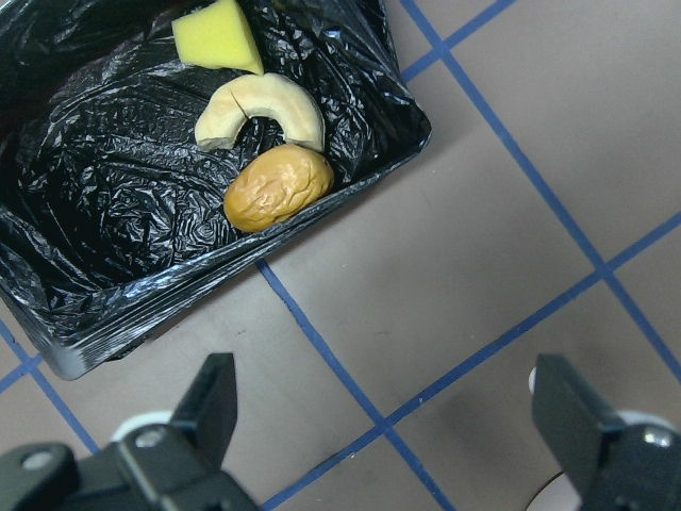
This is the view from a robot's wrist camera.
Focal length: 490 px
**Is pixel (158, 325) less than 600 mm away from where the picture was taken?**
yes

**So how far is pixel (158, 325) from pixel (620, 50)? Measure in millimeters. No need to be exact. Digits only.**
441

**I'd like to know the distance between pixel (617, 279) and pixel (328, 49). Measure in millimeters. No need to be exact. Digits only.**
306

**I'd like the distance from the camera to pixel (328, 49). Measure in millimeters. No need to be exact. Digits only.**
385

